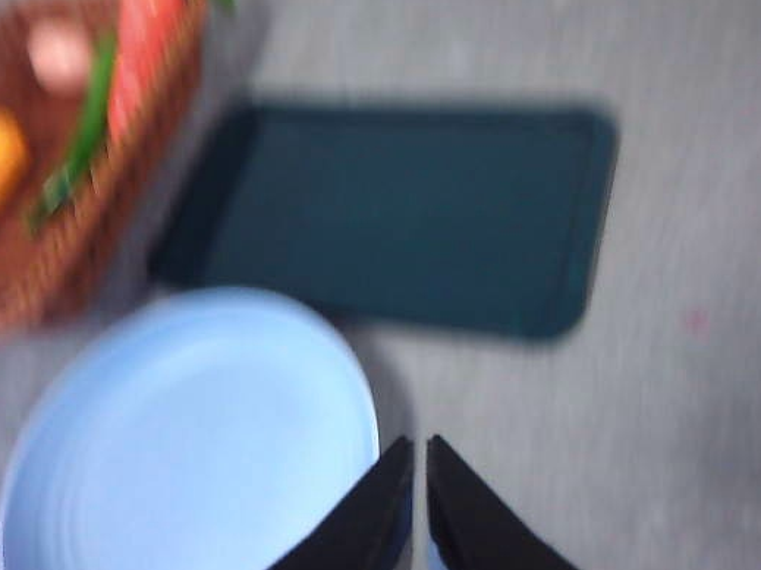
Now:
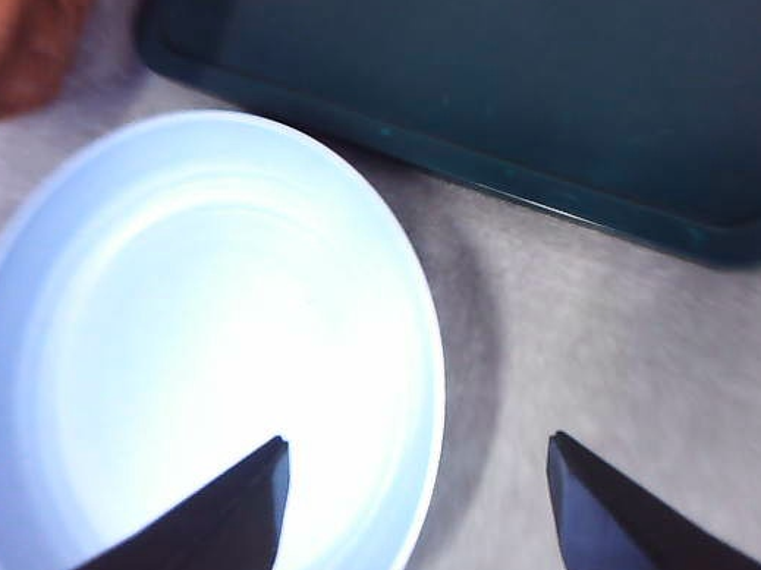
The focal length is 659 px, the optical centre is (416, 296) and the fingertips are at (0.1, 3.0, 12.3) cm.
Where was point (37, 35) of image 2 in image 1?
[81, 270]
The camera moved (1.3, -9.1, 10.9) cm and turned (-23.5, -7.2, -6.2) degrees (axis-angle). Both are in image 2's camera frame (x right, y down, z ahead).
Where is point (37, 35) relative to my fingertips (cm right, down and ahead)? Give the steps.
Same point in image 1: (81, 270)
Lens distortion: small
Corrected for the turn = (81, 270) rotated by (23.5, 7.2, 6.2) degrees = (168, -48)
Parallax in x = 168 - 37 = 131 px
Pixels from centre = 168 - 416 = -248 px
Depth = (focal length * move right - pixels from centre * move ahead) / parallax = (659 * 1.3 - (-248) * 10.9) / 131 = (856.7 - (-2703.2)) / 131 = 3559.9 / 131 = 27.2 cm
Right of the camera ~ -15.5 cm
Down from the camera ~ -10.7 cm
Offset = (right, down, depth) - fingertips = (-15.5, -10.7, 27.2) - (0.1, 3.0, 12.3) = (-15.6, -13.7, 14.9) cm
Between the fingers? no
